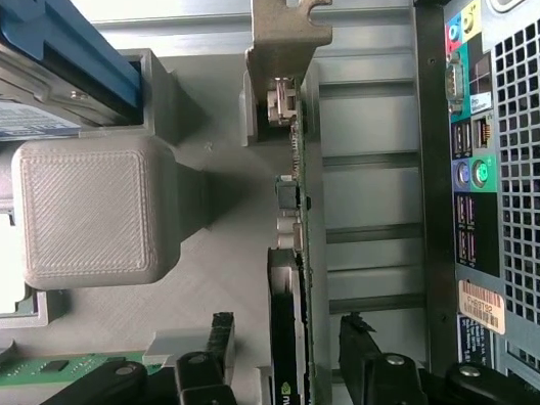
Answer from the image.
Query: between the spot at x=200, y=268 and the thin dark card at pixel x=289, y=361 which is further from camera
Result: The spot at x=200, y=268.
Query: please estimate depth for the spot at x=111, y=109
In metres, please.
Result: 0.150 meters.
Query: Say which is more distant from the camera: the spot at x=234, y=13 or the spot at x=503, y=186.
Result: The spot at x=234, y=13.
